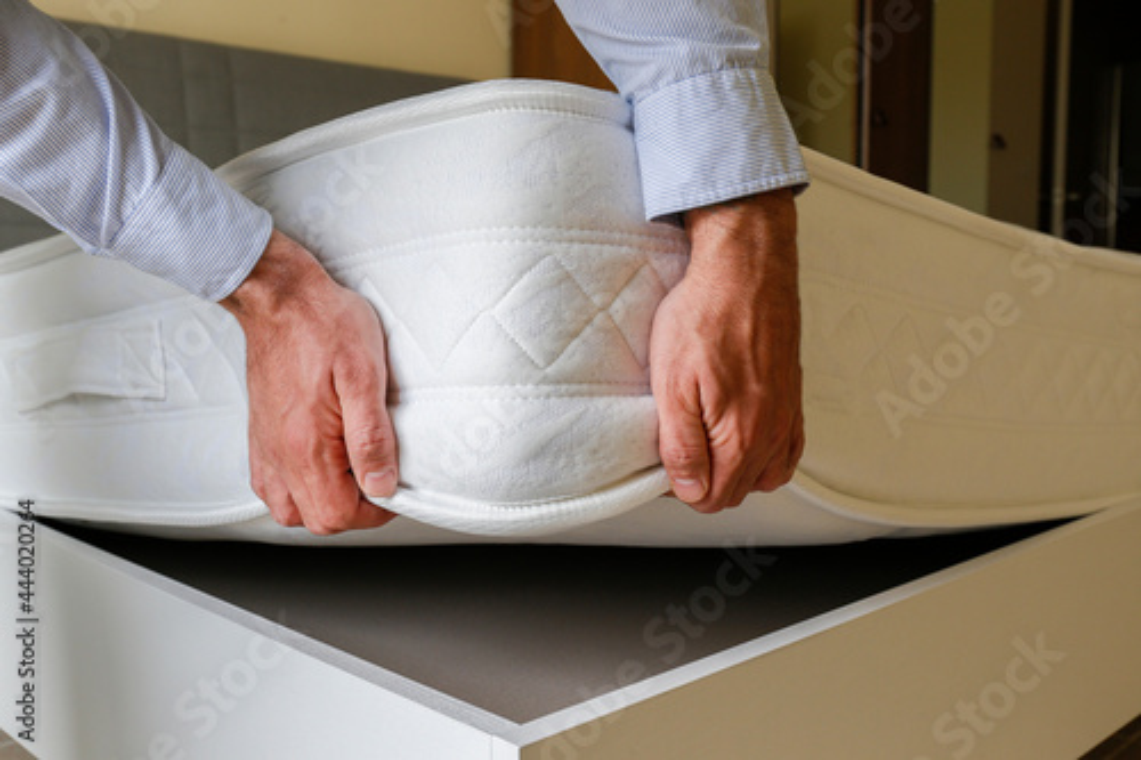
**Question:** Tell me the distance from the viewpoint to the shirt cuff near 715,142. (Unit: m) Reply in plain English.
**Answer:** The shirt cuff near 715,142 lies at roughly 0.945 meters from the camera.

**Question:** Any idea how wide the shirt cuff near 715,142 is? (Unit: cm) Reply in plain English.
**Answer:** The shirt cuff near 715,142 has a width of 10.0 centimeters.

